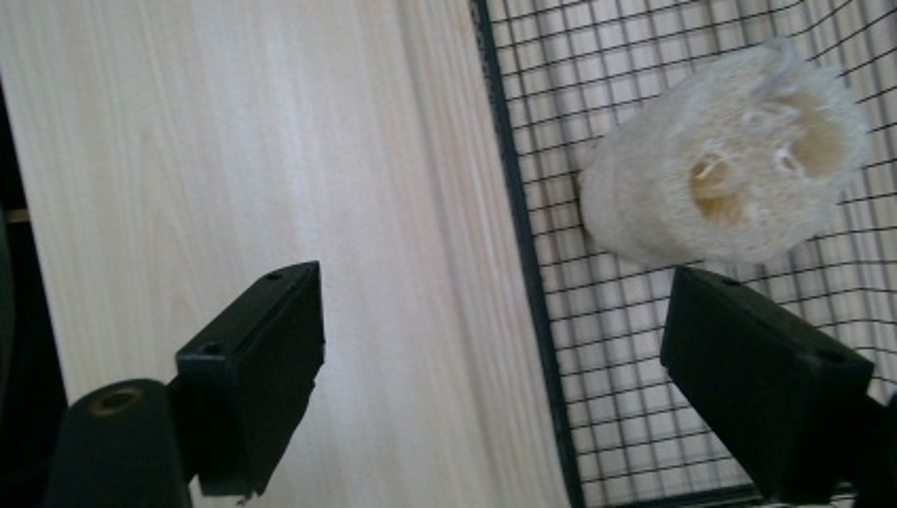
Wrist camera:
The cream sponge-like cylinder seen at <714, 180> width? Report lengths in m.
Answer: Maybe 0.060 m.
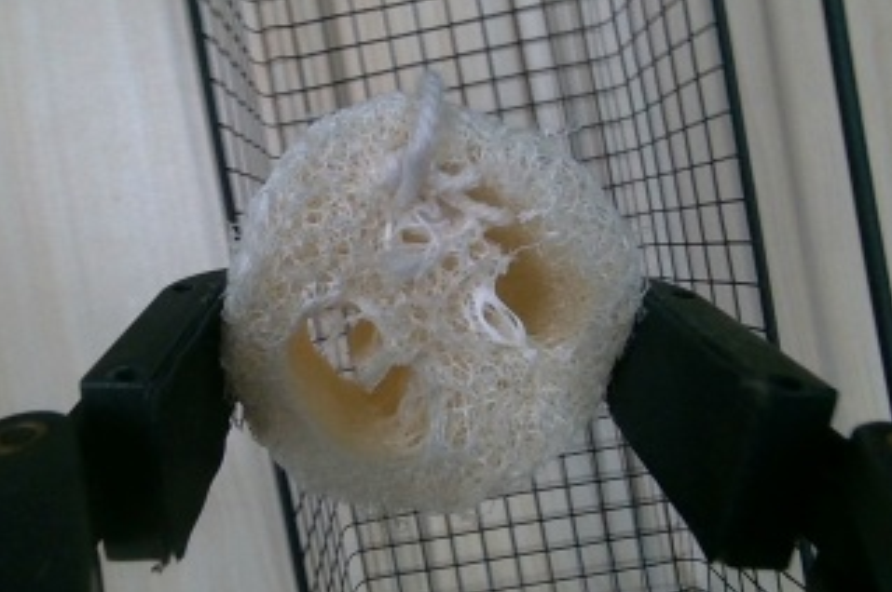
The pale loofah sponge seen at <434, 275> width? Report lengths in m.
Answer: Maybe 0.051 m.
